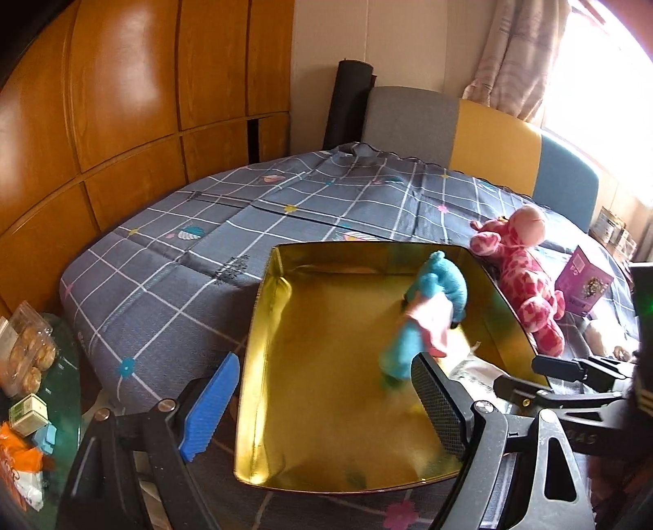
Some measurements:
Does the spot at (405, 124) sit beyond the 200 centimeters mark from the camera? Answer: No
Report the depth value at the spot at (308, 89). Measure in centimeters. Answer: 106.4
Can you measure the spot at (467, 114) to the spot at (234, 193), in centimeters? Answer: 90.6
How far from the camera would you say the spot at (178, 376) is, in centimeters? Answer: 21.9
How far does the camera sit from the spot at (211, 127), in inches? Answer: 29.7
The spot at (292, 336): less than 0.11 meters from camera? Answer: No
